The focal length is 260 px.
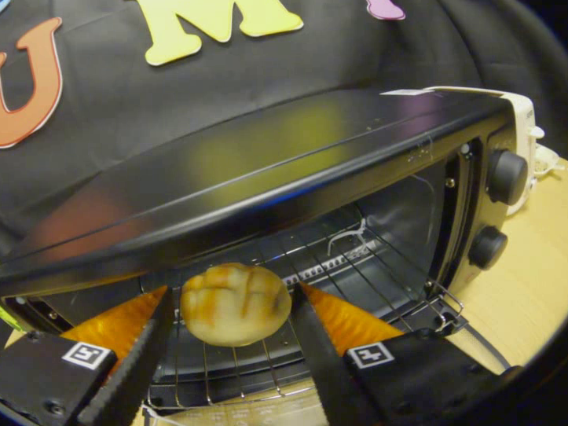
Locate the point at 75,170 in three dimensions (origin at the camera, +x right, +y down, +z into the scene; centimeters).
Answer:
(-38.4, -8.6, 35.6)

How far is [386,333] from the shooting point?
94 mm

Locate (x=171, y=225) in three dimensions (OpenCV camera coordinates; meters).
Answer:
(-0.032, 0.005, 0.069)

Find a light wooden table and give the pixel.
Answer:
(542, 273)

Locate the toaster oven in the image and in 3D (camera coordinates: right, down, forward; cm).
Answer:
(275, 171), at (-0.3, -1.6, 8.8)

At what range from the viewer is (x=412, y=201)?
0.563 feet

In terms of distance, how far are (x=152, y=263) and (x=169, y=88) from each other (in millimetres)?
440

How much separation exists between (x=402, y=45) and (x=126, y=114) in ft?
2.300

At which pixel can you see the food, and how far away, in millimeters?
(236, 303), 135 millimeters

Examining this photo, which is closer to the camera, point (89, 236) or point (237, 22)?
point (89, 236)

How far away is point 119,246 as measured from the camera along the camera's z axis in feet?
0.216

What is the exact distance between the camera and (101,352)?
0.058m

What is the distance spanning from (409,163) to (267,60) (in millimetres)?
456

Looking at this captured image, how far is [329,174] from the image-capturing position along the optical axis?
0.253 ft

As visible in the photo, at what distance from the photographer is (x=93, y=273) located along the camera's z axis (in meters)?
0.065

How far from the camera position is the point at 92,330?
0.077 meters

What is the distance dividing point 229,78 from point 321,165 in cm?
42.7

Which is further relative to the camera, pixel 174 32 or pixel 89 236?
pixel 174 32

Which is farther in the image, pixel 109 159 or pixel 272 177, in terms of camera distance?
pixel 109 159

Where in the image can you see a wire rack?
(338, 258)

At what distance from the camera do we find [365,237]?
0.259m
